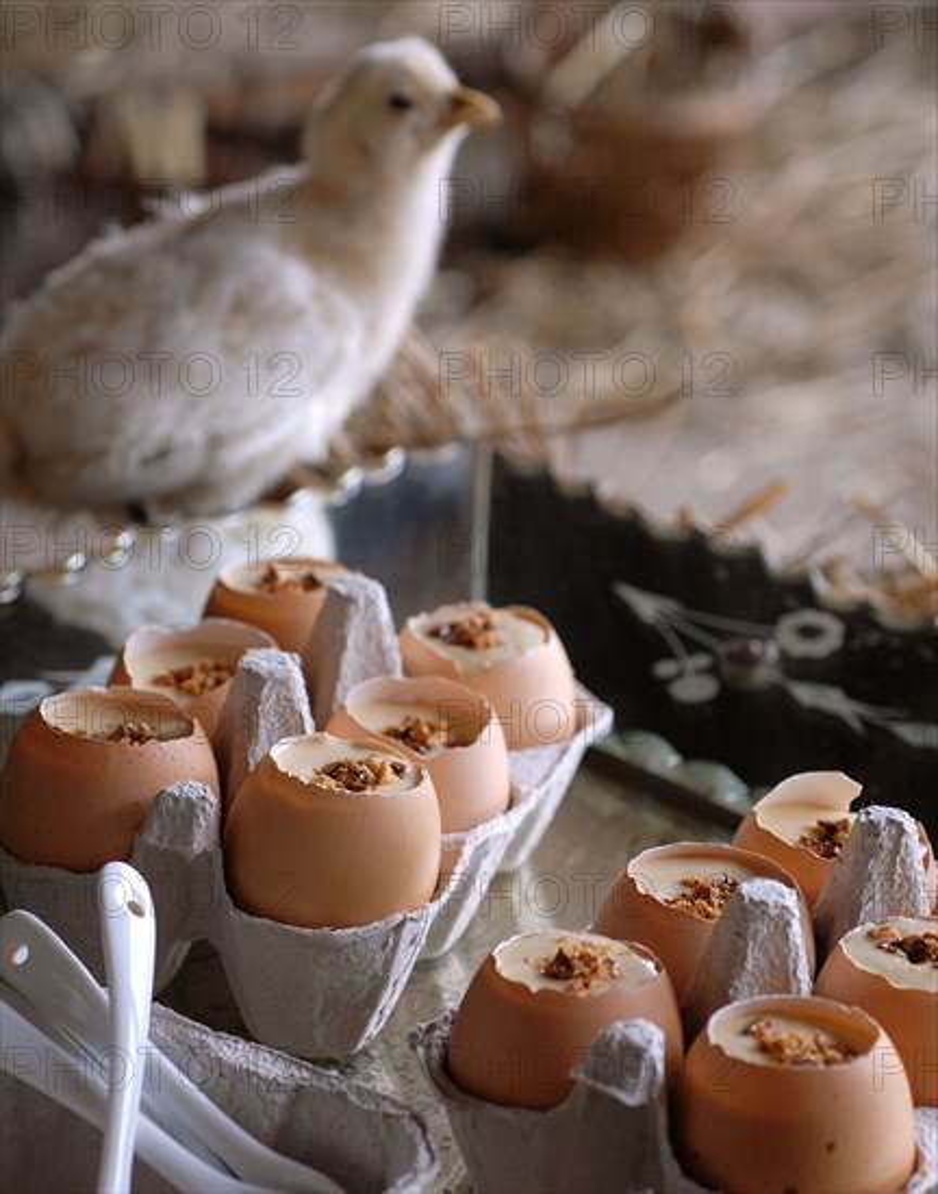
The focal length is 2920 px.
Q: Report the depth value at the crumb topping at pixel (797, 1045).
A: ~21.4 in
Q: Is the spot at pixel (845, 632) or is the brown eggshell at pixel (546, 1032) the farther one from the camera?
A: the spot at pixel (845, 632)
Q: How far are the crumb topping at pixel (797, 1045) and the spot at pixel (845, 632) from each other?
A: ~10.3 in
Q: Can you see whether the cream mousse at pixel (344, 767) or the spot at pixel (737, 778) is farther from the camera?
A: the spot at pixel (737, 778)
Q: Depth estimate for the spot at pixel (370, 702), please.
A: ~26.7 in
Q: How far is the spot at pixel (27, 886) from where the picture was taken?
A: ~25.3 in
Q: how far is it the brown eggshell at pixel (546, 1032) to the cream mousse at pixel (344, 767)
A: ~3.6 in
